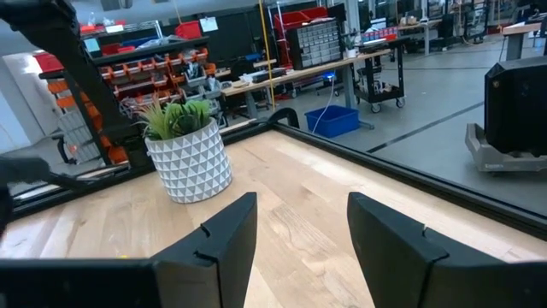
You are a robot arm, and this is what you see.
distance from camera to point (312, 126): 2.965 m.
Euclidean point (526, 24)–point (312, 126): 1.788 m.
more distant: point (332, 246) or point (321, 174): Point (321, 174).
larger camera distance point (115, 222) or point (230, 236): Point (115, 222).
